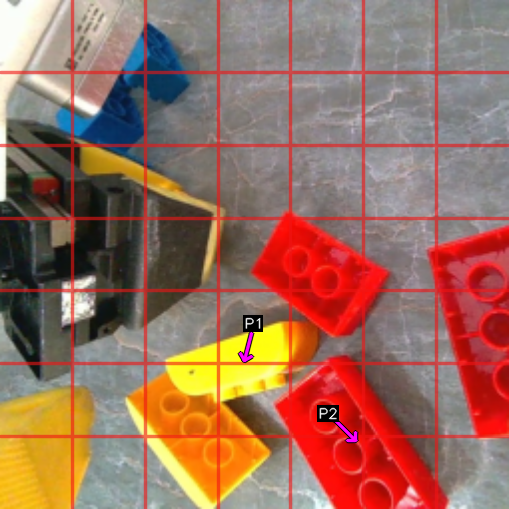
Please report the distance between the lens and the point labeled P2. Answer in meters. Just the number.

0.150

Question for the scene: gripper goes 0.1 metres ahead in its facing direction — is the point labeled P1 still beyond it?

no

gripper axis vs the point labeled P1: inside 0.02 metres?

no

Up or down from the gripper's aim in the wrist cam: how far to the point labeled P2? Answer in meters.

down: 0.055

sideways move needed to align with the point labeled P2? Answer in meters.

right: 0.019

